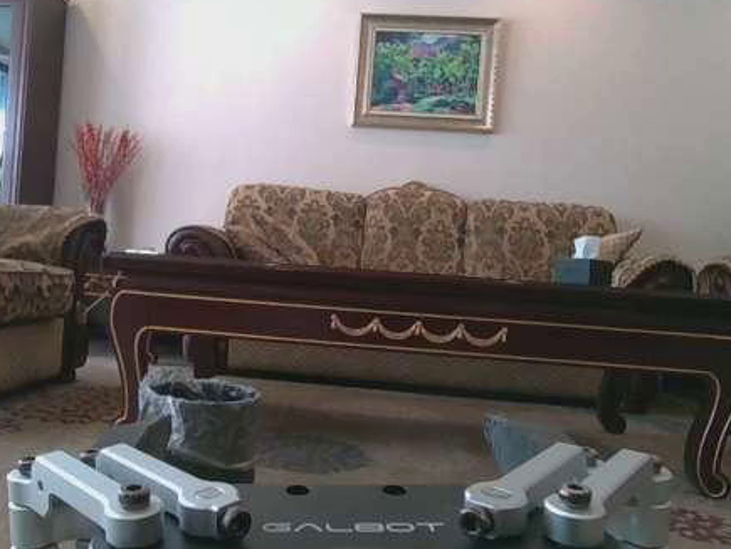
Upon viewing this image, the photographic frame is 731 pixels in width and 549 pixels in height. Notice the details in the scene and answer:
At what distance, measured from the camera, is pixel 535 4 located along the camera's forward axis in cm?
378.8

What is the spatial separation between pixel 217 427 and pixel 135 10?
11.389 feet

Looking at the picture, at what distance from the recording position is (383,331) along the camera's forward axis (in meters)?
1.72

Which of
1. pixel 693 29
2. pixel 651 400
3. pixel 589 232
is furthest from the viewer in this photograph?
pixel 693 29

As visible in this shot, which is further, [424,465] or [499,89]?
[499,89]

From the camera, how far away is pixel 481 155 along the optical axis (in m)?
3.79

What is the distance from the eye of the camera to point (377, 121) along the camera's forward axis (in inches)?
148.78

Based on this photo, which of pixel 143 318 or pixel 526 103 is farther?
pixel 526 103

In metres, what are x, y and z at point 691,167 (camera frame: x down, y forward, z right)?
(-0.586, 3.754, 1.757)

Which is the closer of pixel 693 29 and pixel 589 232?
pixel 589 232

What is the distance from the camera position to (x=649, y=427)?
256.9 cm

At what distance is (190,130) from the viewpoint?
149.75 inches

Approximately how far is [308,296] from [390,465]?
19.43 inches

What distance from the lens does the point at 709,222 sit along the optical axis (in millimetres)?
3744

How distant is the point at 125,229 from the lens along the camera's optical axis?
3798mm

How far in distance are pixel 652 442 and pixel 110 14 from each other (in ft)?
11.84

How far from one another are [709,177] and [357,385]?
231.3 cm

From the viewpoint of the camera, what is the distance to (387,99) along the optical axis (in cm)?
378.5

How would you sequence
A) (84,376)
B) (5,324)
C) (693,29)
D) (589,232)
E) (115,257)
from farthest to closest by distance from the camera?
1. (693,29)
2. (589,232)
3. (84,376)
4. (5,324)
5. (115,257)

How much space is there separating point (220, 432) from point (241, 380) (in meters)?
1.63

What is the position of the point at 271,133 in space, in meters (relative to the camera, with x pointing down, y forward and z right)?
(-0.824, 3.801, -0.553)

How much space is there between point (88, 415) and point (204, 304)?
58.3 cm

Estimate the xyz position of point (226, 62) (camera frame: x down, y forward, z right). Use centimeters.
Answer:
(-124.7, 380.2, -82.2)
